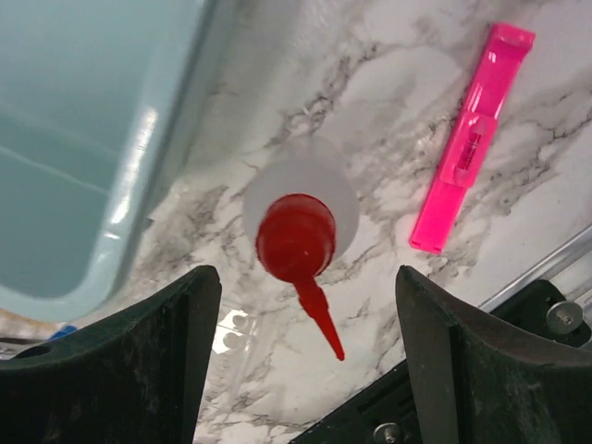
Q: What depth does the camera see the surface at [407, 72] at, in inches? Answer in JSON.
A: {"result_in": 10.4}
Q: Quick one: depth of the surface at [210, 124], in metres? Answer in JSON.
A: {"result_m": 0.283}
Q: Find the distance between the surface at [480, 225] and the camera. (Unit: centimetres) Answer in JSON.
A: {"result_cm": 29.4}
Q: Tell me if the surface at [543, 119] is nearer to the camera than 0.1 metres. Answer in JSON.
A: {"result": false}
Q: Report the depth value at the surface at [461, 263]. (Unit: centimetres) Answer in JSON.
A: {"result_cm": 30.4}
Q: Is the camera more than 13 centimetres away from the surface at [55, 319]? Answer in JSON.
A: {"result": true}
